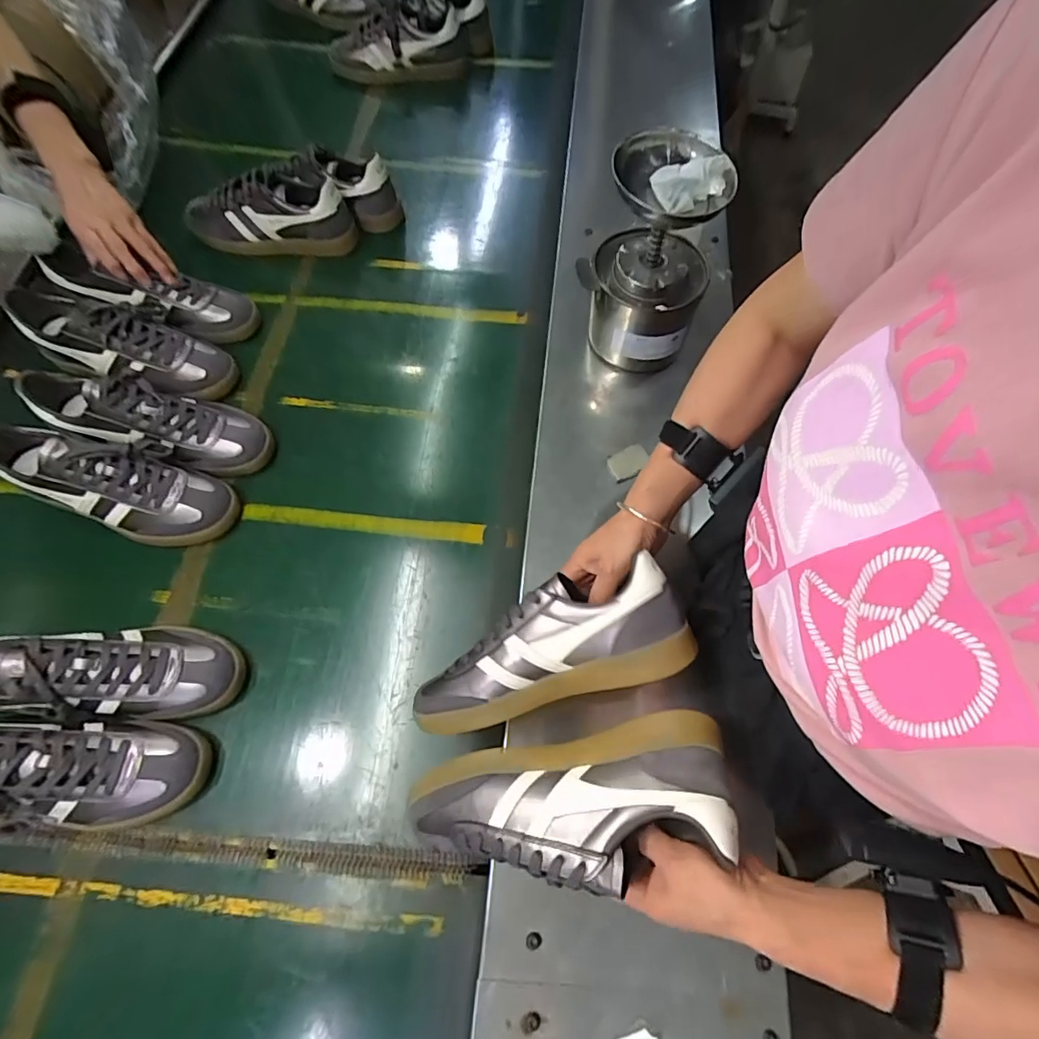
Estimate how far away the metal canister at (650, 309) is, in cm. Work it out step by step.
Opposite edges: (642, 227), (642, 373)
Actual span across the view ≈ 19.0 cm
Span in the image = 373 − 227 = 146 px
Focal length ≈ 510 px
Distance = focal length × actual span / span in the image = 510 × 19.0 / 146 = 66.4 cm
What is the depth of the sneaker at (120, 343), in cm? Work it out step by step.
Opposite edges: (3, 311), (238, 372)
Actual span across the view ≈ 31.7 cm
Span in the image = √((238 − 3)² + (372 − 311)²) = 243 px
Distance = focal length × actual span / span in the image = 510 × 31.7 / 243 = 66.5 cm
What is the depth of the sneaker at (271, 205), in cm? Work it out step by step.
Opposite edges: (185, 214), (353, 214)
Actual span across the view ≈ 26.2 cm
Span in the image = 353 − 185 = 168 px
Distance = focal length × actual span / span in the image = 510 × 26.2 / 168 = 79.5 cm
